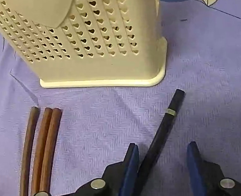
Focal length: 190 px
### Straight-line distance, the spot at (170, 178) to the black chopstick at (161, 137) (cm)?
2.9 cm

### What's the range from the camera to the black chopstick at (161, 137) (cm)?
13.0 cm

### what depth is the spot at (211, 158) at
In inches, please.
4.4 in

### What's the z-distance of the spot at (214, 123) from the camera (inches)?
4.9 in

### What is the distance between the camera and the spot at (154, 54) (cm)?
13.8 cm

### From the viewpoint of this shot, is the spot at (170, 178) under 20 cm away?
Yes

